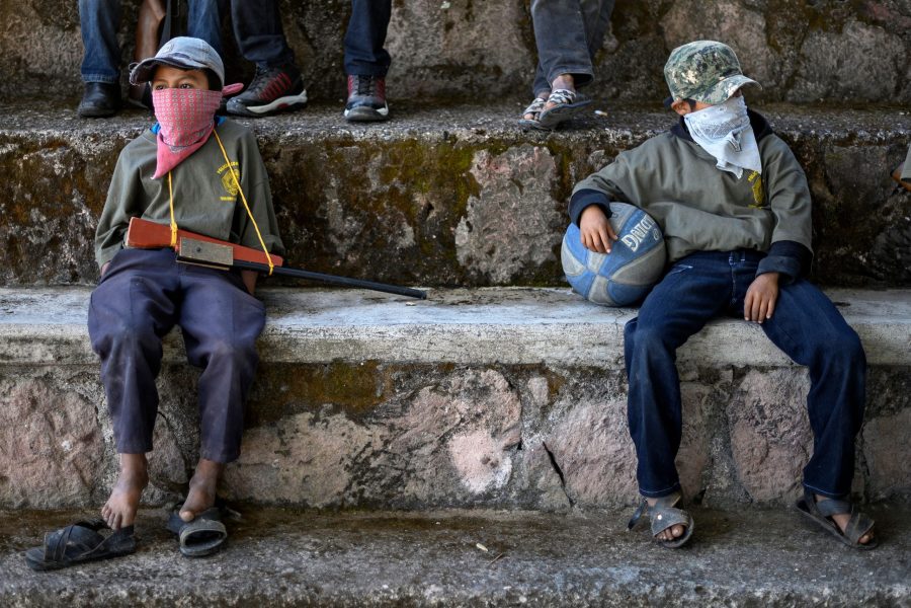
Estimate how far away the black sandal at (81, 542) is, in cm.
264.3
